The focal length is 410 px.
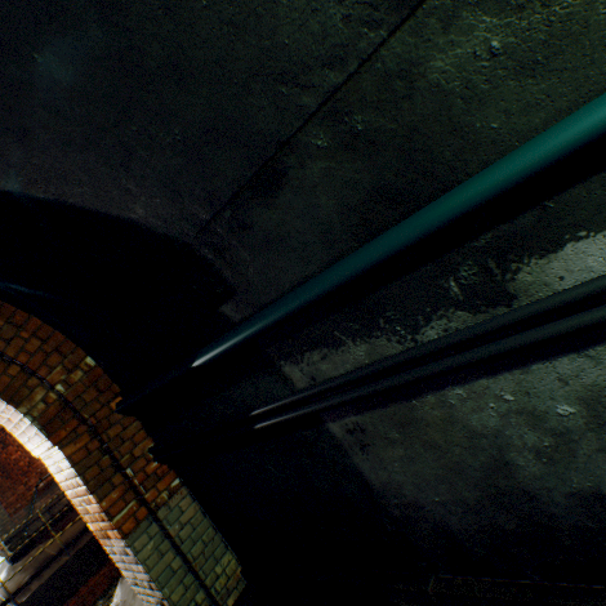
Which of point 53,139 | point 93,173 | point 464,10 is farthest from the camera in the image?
point 93,173

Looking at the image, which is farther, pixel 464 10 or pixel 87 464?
pixel 87 464

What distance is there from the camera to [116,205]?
2283 mm

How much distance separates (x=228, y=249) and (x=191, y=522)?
9.11 feet

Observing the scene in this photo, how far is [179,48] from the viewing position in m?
1.62

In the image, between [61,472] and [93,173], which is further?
[61,472]

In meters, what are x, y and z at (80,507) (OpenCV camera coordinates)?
(-2.11, 1.93, 3.65)

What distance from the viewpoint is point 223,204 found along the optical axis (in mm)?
2091

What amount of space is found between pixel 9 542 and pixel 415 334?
42.1 feet

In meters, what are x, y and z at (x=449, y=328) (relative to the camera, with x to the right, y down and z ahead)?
(0.63, 0.11, 1.90)

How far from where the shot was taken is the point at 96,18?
156 cm

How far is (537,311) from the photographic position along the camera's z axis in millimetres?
1604

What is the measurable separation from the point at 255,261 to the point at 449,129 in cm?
110

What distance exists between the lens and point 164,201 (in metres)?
2.19

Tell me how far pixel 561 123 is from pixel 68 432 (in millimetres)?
3820

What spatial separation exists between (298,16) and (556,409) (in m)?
1.84

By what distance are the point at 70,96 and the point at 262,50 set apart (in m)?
0.93

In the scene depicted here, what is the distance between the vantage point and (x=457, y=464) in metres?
2.19

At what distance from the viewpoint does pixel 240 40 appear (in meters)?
1.57

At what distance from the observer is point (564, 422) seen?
1.84 meters

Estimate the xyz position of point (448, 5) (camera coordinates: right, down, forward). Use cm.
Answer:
(44, -93, 136)

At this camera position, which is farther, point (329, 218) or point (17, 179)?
point (17, 179)

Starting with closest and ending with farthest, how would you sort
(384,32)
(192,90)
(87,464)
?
1. (384,32)
2. (192,90)
3. (87,464)
